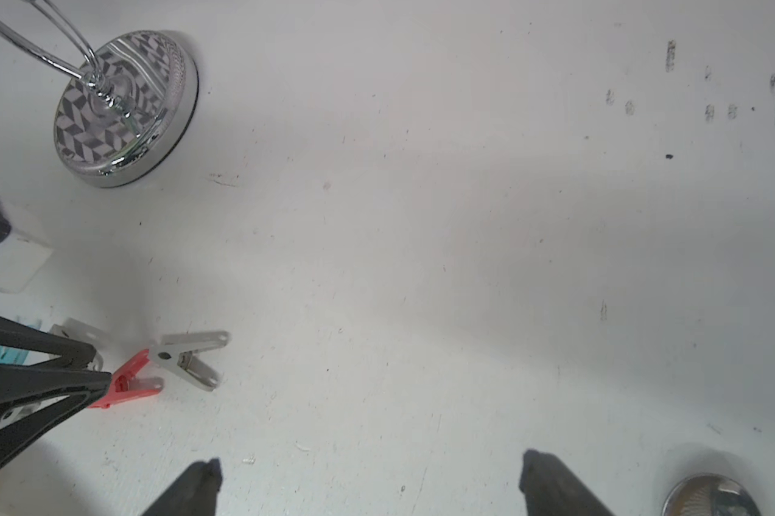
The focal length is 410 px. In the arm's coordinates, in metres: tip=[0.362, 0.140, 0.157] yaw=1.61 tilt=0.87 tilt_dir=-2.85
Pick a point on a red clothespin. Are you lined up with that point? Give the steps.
Red clothespin: at (128, 384)
Where the gripper would land if it went straight down: (419, 434)
Error right in the picture ≈ -0.197 m
Error up in the picture ≈ 0.026 m
Picture right, in the arm's axes = (cos(yaw), sin(yaw)) = (cos(1.61), sin(1.61)) = (-0.039, 0.999)
Picture up, in the arm's axes = (-sin(yaw), cos(yaw)) = (-0.999, -0.039)
Move = error right * picture right + error up * picture up = -0.197 * (-0.039, 0.999) + 0.026 * (-0.999, -0.039) = (-0.018, -0.198) m
Target = tip + move = (0.362, 0.140) + (-0.018, -0.198) = (0.344, -0.058) m
Distance to move = sqrt((-0.018)^2 + (-0.198)^2) = 0.199 m
Lined up (within 0.02 m)? 0.199 >= 0.02, so no
